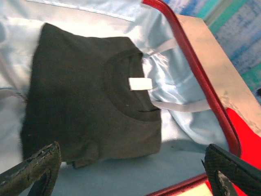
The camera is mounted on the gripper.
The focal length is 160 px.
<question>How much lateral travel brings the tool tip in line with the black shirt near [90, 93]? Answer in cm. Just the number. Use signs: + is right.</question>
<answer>-7.7</answer>
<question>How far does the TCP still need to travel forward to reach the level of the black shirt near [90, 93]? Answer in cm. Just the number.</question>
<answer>19.0</answer>
